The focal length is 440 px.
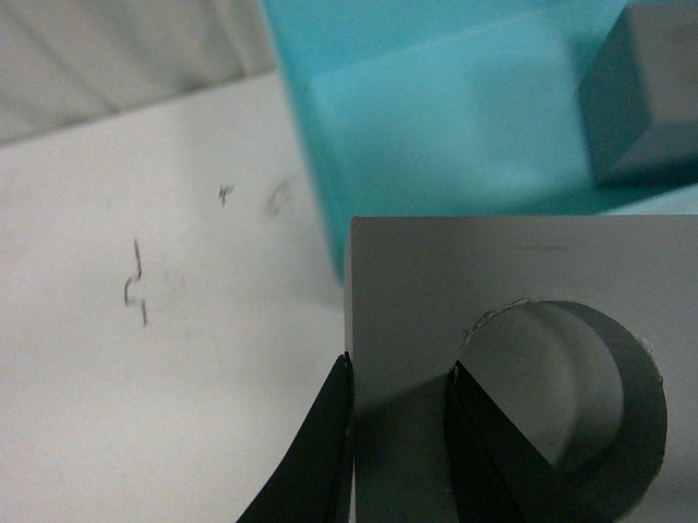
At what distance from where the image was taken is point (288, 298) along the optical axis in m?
0.317

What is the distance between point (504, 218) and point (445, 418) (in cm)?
4.5

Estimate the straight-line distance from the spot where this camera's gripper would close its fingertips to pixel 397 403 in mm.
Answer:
13

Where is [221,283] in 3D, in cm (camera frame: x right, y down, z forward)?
(-9.5, 1.2, 32.6)

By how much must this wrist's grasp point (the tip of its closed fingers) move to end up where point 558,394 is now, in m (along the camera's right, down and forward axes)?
(0.045, 0.011, 0.009)

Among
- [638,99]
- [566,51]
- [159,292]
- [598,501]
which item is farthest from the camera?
[566,51]

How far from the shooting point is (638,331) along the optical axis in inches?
3.70

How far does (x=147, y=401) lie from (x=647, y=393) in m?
0.301

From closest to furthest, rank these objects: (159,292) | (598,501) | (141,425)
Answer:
1. (598,501)
2. (141,425)
3. (159,292)

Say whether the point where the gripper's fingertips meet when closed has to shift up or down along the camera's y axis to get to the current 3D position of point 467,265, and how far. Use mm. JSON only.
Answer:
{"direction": "up", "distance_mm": 22}

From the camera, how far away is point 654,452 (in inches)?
3.74

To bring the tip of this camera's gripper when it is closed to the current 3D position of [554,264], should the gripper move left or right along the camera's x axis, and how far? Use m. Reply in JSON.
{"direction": "right", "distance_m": 0.036}

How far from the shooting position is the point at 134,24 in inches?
11.95

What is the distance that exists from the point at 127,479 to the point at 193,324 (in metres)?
0.111

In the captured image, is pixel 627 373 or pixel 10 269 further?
pixel 10 269

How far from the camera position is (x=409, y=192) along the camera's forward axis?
329 mm

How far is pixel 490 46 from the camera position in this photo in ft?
1.196

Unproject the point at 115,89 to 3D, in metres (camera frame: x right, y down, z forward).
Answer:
(-0.193, -0.147, 0.357)

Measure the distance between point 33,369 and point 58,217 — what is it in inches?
4.93

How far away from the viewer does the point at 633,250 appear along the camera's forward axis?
3.73 inches

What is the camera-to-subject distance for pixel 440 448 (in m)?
0.089

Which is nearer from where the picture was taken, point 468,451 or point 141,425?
point 468,451

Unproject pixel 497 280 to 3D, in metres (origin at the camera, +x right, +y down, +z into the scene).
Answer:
(0.032, 0.003, 0.094)

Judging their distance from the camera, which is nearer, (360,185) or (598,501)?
(598,501)

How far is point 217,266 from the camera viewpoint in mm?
331

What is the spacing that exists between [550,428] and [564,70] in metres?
0.337

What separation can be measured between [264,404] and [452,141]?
241 mm
